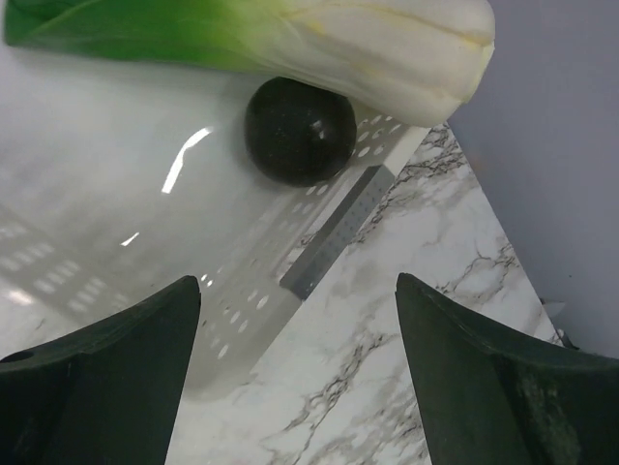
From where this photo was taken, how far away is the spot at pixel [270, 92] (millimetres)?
201 mm from the camera.
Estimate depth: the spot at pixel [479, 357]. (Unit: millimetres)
Its depth is about 77 mm.
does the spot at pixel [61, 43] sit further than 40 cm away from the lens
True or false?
false
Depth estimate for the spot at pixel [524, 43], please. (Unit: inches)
I'd say 9.9 in.
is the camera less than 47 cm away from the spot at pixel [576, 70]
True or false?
true
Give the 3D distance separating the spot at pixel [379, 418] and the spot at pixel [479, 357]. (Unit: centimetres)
Looks like 25.9 cm.
